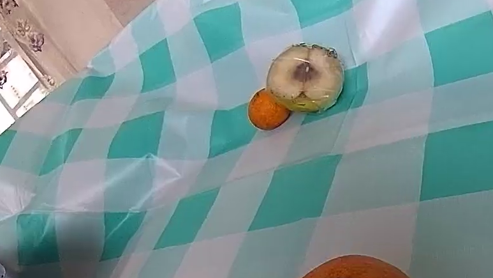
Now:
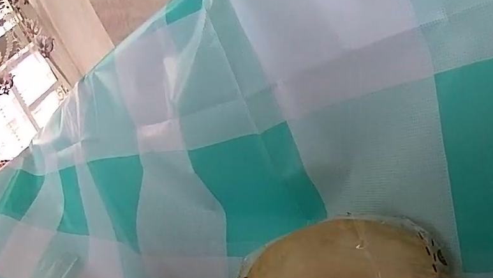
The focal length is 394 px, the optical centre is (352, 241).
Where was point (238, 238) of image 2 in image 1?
[308, 17]
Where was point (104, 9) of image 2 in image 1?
out of view
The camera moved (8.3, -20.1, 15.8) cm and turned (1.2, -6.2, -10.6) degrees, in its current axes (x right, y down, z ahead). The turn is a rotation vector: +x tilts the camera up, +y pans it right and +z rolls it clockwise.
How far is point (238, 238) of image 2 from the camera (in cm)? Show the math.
In image 1: (308, 17)
Lens distortion: too large to triangulate
Estimated depth ≈ 17.0 cm
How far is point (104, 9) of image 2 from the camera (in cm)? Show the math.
In image 1: out of view, so can't triangulate
Estimated depth ≈ 51.5 cm
